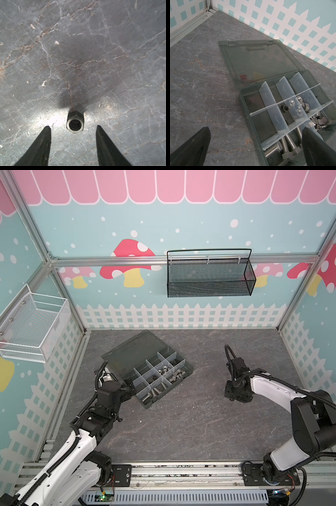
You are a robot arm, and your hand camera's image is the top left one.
### Need depth of the black hex nut at column 75, row 117 from the camera. Use m.
0.108 meters

### Would the black hex nut at column 75, row 117 go between two walls 0.05 meters apart? True or false?
true

